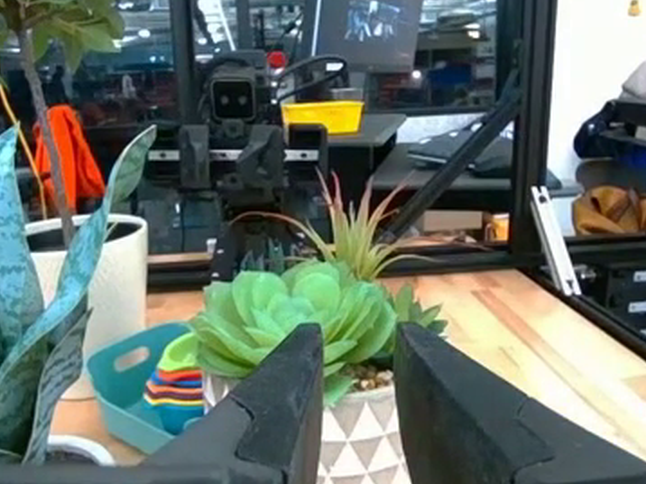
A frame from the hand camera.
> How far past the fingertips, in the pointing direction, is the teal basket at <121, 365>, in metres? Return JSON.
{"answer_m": 0.32}
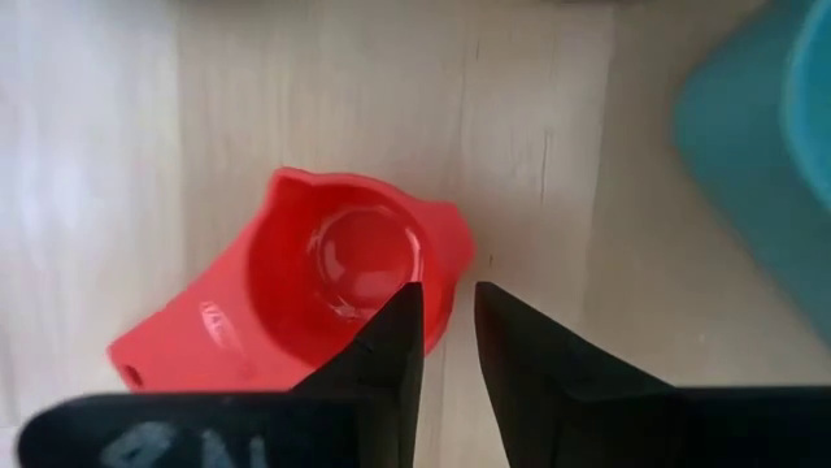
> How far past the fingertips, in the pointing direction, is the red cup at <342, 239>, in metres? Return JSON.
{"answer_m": 0.03}
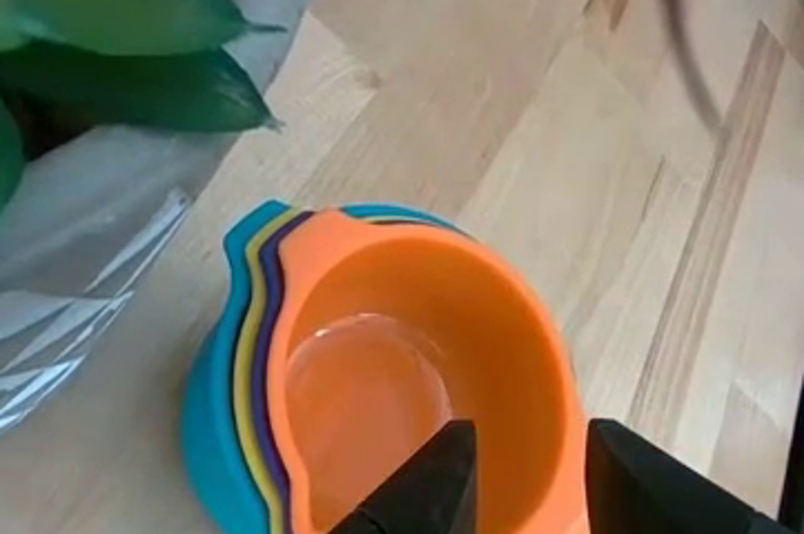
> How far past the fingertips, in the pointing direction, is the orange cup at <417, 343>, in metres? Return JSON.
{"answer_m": 0.08}
